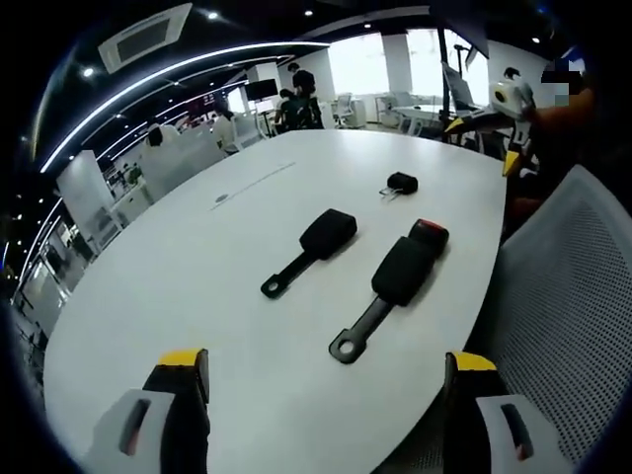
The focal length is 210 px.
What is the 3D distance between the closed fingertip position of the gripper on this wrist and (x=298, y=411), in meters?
0.102

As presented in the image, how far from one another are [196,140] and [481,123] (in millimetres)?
1311

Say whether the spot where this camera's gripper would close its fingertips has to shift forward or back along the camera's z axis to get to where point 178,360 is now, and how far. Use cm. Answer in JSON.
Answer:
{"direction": "back", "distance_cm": 4.2}

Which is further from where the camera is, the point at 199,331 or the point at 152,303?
the point at 152,303

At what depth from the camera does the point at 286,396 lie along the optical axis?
16.4 cm

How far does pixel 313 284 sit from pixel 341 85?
512.2cm

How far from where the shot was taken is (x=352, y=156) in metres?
0.554

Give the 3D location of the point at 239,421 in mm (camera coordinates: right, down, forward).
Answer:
(-87, 171, 144)

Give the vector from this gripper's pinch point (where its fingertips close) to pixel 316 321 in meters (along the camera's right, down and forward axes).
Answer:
(-0.014, 0.019, 0.106)

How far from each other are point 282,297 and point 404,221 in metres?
0.217

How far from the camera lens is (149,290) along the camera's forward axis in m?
0.296

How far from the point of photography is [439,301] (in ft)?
0.687

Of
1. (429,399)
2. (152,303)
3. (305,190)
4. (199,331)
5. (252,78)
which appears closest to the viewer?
(429,399)

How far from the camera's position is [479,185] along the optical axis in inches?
14.59

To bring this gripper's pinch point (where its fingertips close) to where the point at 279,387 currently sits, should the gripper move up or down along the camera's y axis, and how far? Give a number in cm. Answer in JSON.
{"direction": "down", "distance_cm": 7.6}

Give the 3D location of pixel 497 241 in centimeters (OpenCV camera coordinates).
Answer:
(27.2, -1.5, 25.1)

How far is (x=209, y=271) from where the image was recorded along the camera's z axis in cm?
30.7

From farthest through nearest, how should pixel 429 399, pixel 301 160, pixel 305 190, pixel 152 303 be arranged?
pixel 301 160
pixel 305 190
pixel 152 303
pixel 429 399

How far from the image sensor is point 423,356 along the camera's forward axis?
17.1cm

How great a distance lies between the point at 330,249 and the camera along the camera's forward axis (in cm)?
27.9

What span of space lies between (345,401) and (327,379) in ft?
0.093

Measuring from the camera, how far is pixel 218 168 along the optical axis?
2.455 ft

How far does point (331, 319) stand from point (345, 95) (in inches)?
187.83

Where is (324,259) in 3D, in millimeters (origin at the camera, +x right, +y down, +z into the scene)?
(-2, 11, 282)

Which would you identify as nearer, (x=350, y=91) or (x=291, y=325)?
(x=291, y=325)

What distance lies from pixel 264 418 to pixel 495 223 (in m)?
0.436

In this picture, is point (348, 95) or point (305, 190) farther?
point (348, 95)
